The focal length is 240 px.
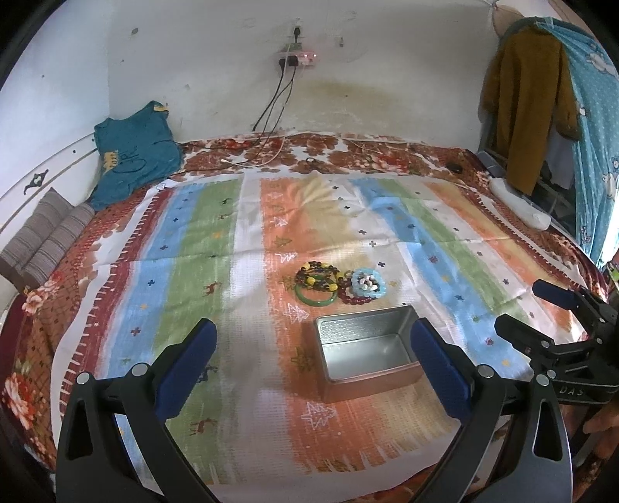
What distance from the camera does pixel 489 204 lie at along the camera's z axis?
819mm

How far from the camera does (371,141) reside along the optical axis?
1.043 m

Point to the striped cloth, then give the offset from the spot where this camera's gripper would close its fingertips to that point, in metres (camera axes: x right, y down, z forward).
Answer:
[201,247], offset (-0.236, -0.051, 0.330)

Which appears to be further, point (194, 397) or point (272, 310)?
point (272, 310)

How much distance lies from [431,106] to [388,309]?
1.231 meters

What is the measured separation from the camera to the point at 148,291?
355mm

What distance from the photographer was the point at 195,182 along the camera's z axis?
2.344 feet

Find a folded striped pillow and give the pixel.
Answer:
(50, 242)

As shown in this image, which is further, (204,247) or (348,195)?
(348,195)

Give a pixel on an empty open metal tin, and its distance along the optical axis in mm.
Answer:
(371, 381), 230 mm

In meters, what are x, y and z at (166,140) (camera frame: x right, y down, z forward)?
(-0.644, -0.501, 0.805)

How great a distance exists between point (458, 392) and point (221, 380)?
0.282 meters

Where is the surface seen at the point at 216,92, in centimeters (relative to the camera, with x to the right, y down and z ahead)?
(-44.6, -74.3, 83.3)

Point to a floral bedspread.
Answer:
[35,317]

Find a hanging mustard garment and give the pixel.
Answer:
(526,100)

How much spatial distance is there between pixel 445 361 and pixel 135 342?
1.278ft

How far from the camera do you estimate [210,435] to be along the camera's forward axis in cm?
19.4

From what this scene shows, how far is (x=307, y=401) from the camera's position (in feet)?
0.825

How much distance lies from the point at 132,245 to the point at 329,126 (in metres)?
0.979

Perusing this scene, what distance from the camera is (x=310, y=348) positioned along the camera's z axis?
1.043ft

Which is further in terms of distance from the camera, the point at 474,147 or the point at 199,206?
the point at 474,147

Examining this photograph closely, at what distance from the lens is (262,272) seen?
1.387 ft

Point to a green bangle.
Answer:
[315, 296]
